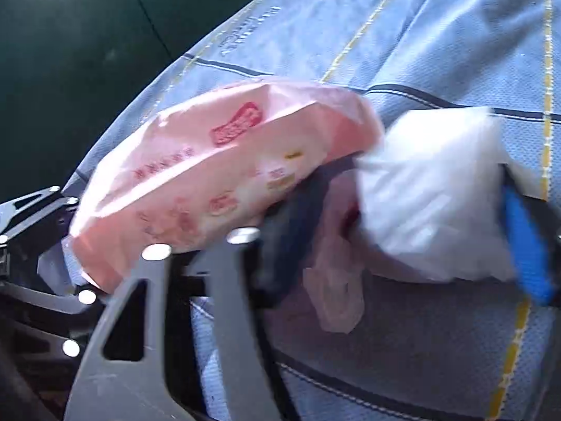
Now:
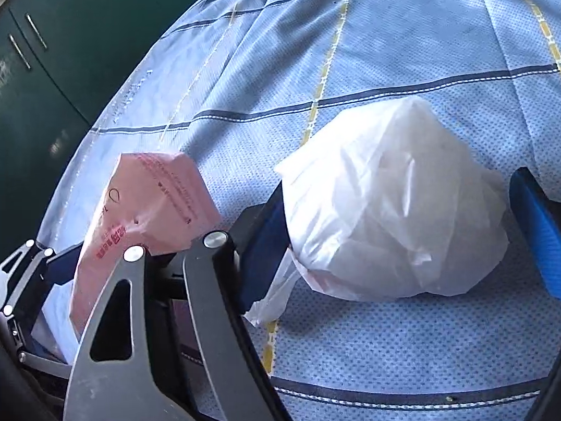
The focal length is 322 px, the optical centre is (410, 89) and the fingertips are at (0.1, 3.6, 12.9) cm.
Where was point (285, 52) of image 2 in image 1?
[495, 44]
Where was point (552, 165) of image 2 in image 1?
out of view
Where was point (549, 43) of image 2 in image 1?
out of view
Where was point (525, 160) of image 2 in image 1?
out of view
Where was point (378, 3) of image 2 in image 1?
out of view
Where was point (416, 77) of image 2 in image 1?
out of view
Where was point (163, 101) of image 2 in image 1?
[306, 51]
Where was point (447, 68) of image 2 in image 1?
out of view
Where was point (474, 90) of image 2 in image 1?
out of view
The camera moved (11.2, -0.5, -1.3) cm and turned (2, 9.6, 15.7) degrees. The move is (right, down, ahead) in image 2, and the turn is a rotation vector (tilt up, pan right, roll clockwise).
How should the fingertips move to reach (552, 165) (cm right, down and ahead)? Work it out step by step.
In image 1: out of view, so can't triangulate
Depth by eye ≈ 13.7 cm
Right of the camera ≈ 6.6 cm
Down from the camera ≈ 3.5 cm
Offset = (right, down, depth) − fingertips = (6.6, 3.5, 13.7) − (0.1, 3.6, 12.9) = (6.5, -0.1, 0.8) cm
Is that point where the fingertips would close? no
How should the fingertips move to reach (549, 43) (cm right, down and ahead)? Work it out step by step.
In image 1: out of view, so can't triangulate
Depth by eye ≈ 19.2 cm
Right of the camera ≈ 8.9 cm
Down from the camera ≈ -3.0 cm
Offset = (right, down, depth) − fingertips = (8.9, -3.0, 19.2) − (0.1, 3.6, 12.9) = (8.8, -6.6, 6.3) cm
Is that point where the fingertips would close? no
